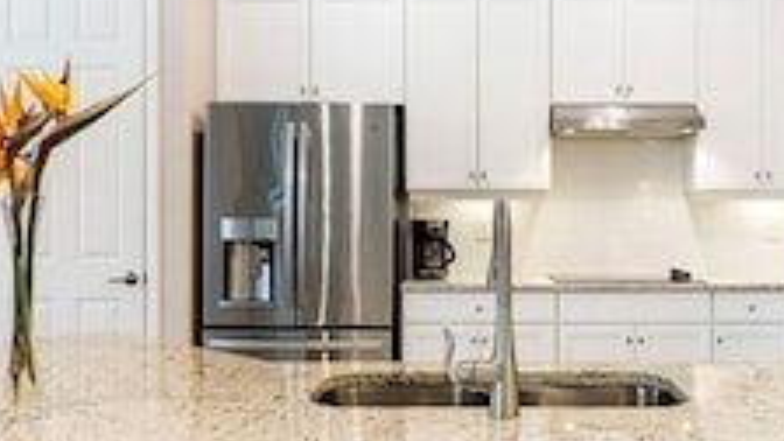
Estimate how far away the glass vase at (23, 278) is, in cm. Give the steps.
Edges: (25, 187), (17, 399)
Real size ~ 36.8 cm
Apparent size = sqrt((25 - 17)**2 + (399 - 187)**2) = 212 px
Focal length ~ 1020 px
Distance from the camera = focal length * real size / apparent size = 1020 * 36.8 / 212 = 177.1 cm
